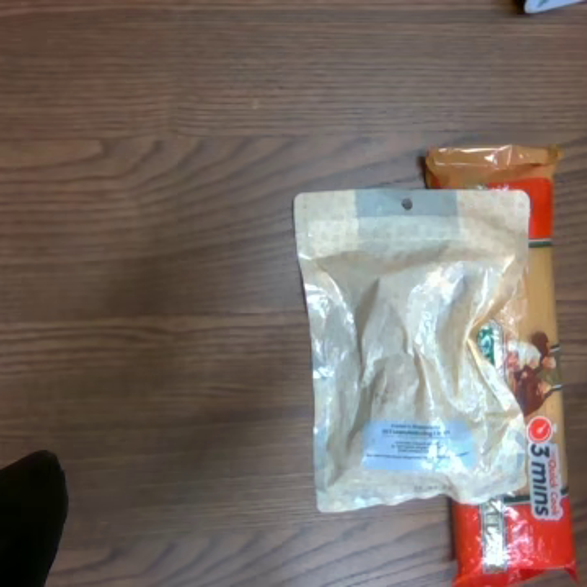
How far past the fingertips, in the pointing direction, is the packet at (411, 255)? 10.9 in
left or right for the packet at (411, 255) right
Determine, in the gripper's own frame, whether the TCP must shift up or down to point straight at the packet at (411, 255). down
